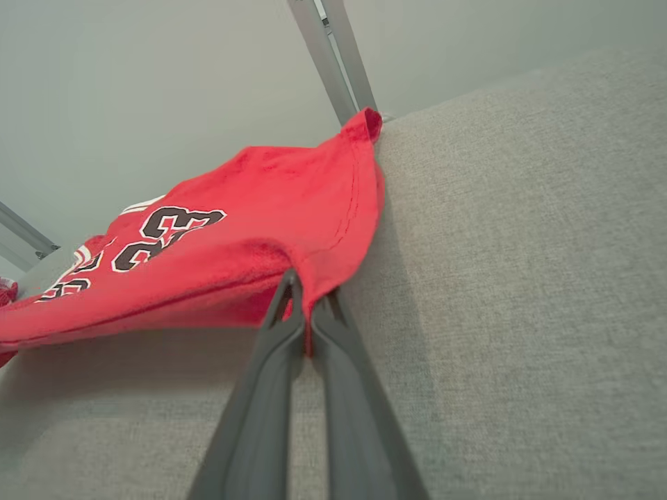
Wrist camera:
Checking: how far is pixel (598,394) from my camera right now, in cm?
14.1 cm.
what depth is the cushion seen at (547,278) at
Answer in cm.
17.8 cm.
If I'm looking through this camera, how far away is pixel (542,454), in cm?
13.5 cm.
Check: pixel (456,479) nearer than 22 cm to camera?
Yes.
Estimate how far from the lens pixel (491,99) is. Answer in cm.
31.6 cm.
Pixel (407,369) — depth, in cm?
17.2 cm.
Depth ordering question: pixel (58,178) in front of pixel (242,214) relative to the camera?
No.
